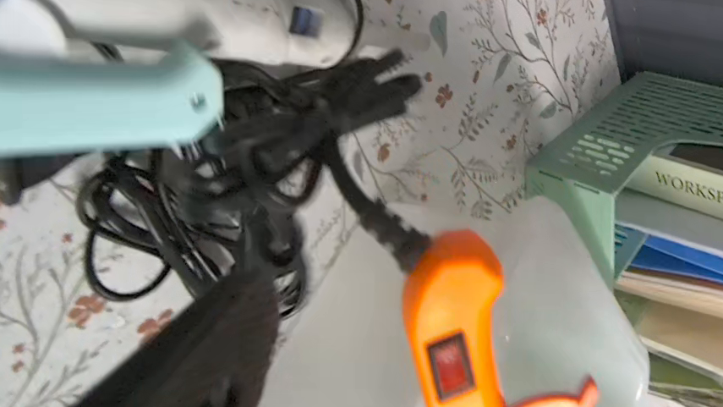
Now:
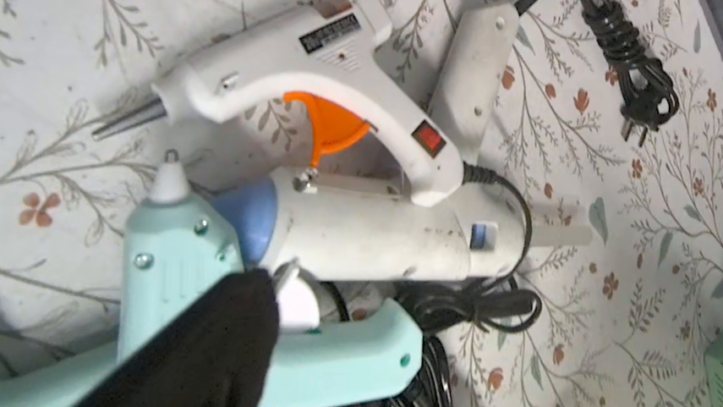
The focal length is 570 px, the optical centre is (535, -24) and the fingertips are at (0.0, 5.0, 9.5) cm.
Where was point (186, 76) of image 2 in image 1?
out of view
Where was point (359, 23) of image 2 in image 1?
out of view
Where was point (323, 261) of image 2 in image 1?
[89, 13]
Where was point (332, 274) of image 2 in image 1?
[102, 28]
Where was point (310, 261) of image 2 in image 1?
[70, 9]
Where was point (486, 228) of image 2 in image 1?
[311, 14]
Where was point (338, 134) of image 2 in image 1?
out of view
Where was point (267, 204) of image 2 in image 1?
out of view
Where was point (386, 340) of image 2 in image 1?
[170, 79]
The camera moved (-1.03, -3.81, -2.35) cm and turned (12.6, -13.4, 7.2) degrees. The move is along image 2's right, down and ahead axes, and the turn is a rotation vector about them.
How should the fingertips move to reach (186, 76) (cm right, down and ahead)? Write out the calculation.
Match in image 1: out of view, so can't triangulate
Depth ≈ 23.2 cm
Right of the camera ≈ -14.2 cm
Down from the camera ≈ 3.8 cm
From the fingertips = (right, down, depth) - fingertips = (-14.2, 3.8, 23.2) - (0.0, 5.0, 9.5) = (-14.2, -1.2, 13.7) cm
Is that point where the fingertips would close? no
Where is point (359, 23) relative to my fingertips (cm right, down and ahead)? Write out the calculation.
Match in image 1: out of view, so can't triangulate
Depth ≈ 28.1 cm
Right of the camera = (x - centre x) × depth / focal length = (359 - 535) × 28.1 / 570 = -8.7 cm
Down from the camera = (y - centre y) × depth / focal length = (23 - (-24)) × 28.1 / 570 = 2.3 cm
From the fingertips = (right, down, depth) - fingertips = (-8.7, 2.3, 28.1) - (0.0, 5.0, 9.5) = (-8.7, -2.7, 18.6) cm
Is that point where the fingertips would close? no
